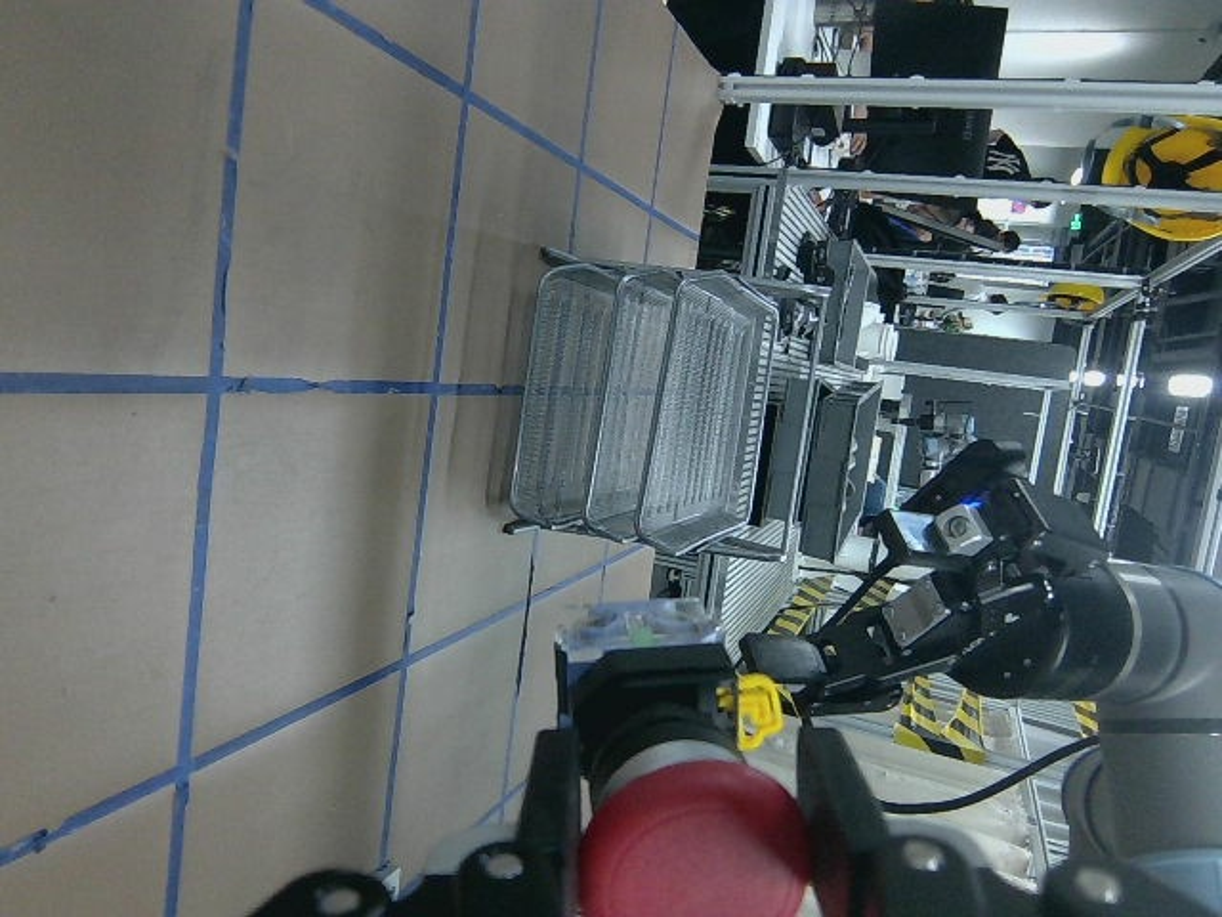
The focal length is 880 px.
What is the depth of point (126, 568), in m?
0.481
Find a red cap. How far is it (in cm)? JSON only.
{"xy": [701, 839], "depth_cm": 13.0}
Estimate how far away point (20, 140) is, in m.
0.388
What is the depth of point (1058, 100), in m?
1.177
